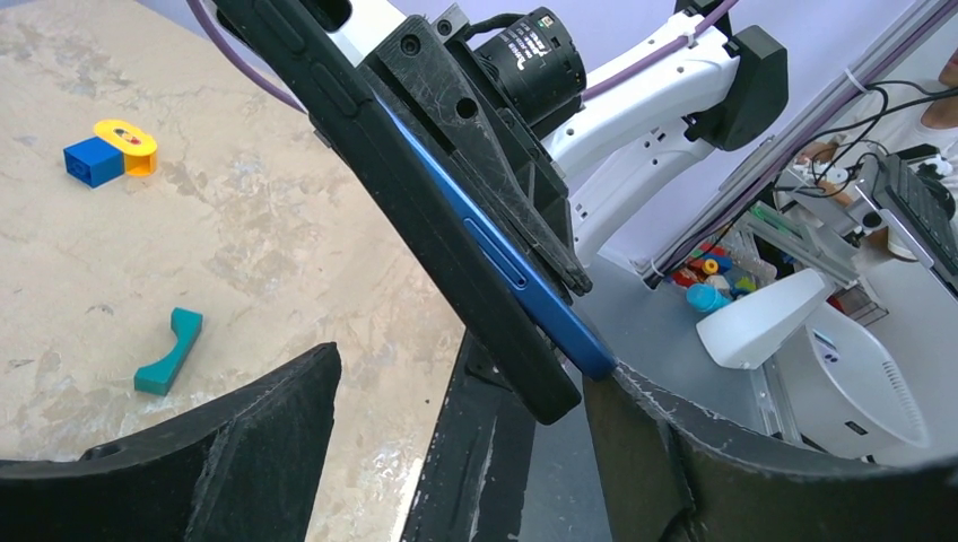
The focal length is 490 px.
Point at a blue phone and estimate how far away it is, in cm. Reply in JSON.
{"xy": [547, 309], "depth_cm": 10.8}
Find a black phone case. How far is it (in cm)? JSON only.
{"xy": [284, 34], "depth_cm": 8.6}
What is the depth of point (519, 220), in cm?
15.8
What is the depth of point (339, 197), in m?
0.672
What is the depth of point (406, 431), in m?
0.501
